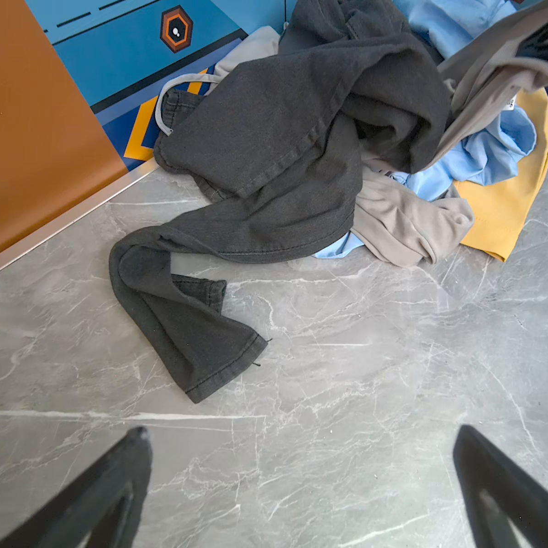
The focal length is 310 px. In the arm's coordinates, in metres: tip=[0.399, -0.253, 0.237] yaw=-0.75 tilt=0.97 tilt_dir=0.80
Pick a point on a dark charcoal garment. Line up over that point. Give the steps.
Dark charcoal garment: at (267, 139)
Going straight down, the gripper lands at: (295, 448)
Gap right in the image ≈ -0.038 m
Gap up in the image ≈ 0.306 m
Image right, in the arm's axes = (cos(yaw), sin(yaw)) = (cos(-0.75), sin(-0.75)) = (0.732, -0.682)
Image up, in the arm's axes = (-sin(yaw), cos(yaw)) = (0.682, 0.732)
Move = gap right × image right + gap up × image up = -0.038 × (0.732, -0.682) + 0.306 × (0.682, 0.732) = (0.181, 0.250) m
Target = tip + move = (0.399, -0.253) + (0.181, 0.250) = (0.580, -0.003) m
Distance to move = √(0.181² + 0.250²) = 0.309 m
Already lined up (within 0.02 m)? 0.309 ≥ 0.02, so no
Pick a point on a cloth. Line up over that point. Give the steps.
Cloth: at (408, 229)
Going straight down, the gripper lands at: (295, 448)
Gap right in the image ≈ 0.127 m
Gap up in the image ≈ 0.206 m
Image right, in the arm's axes = (cos(yaw), sin(yaw)) = (cos(-0.75), sin(-0.75)) = (0.732, -0.682)
Image up, in the arm's axes = (-sin(yaw), cos(yaw)) = (0.682, 0.732)
Move = gap right × image right + gap up × image up = 0.127 × (0.732, -0.682) + 0.206 × (0.682, 0.732) = (0.233, 0.064) m
Target = tip + move = (0.399, -0.253) + (0.233, 0.064) = (0.632, -0.189) m
Distance to move = √(0.233² + 0.064²) = 0.242 m
Already lined up (within 0.02 m)? 0.242 ≥ 0.02, so no
